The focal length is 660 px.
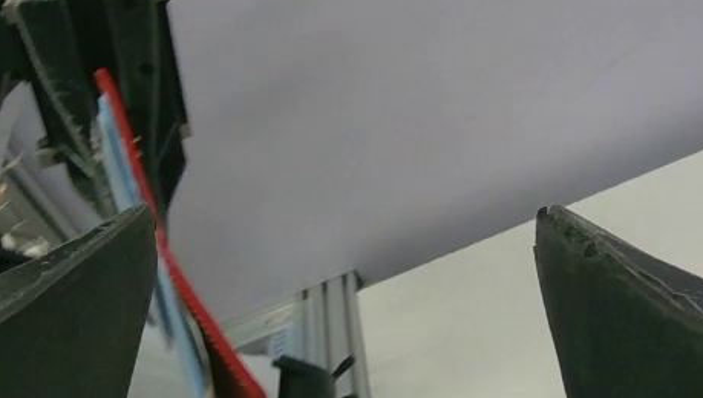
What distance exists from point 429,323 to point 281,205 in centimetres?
24.1

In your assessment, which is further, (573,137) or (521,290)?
(573,137)

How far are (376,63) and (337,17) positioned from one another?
72 millimetres

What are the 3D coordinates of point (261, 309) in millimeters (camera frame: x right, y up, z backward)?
(-128, -155, -951)

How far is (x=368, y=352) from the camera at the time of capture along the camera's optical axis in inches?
31.45

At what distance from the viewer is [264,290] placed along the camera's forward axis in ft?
3.092

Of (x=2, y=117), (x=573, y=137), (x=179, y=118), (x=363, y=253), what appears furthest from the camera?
(x=363, y=253)

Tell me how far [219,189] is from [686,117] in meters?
0.602

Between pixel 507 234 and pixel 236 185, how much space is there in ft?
1.151

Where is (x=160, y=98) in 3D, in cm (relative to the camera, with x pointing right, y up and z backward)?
(-9.2, 4.8, -31.3)

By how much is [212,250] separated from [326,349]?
0.679ft

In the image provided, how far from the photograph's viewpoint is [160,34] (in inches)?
12.18

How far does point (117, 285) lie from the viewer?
126 mm

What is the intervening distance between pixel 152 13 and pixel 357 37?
0.467 metres

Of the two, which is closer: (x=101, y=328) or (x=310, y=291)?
(x=101, y=328)

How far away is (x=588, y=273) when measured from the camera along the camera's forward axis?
118 millimetres

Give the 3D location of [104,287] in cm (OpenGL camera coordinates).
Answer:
(-4.4, -1.5, -11.9)

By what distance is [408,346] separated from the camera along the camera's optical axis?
78.0 cm

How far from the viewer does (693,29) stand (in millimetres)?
770

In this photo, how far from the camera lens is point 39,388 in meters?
0.096

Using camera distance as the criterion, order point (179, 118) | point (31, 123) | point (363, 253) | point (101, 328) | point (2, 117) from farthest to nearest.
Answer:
1. point (363, 253)
2. point (31, 123)
3. point (2, 117)
4. point (179, 118)
5. point (101, 328)

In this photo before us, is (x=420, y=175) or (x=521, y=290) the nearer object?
(x=521, y=290)

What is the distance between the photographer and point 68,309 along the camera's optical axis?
0.345 feet
